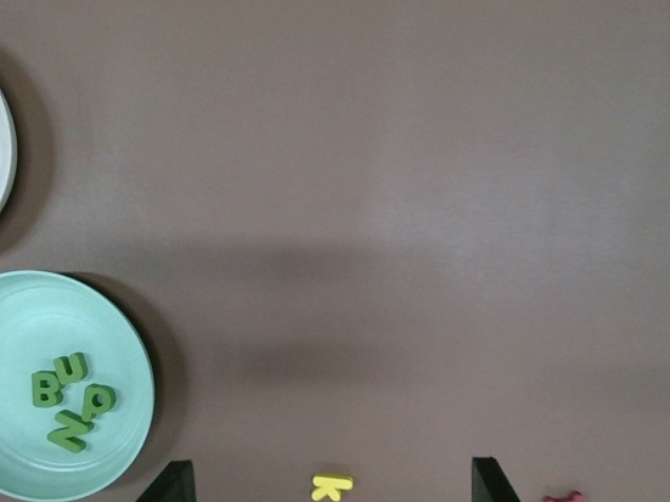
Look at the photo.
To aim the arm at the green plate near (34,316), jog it 271 mm to the left and 12 mm up.
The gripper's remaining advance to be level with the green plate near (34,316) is 243 mm.
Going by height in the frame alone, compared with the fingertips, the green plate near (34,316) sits higher.
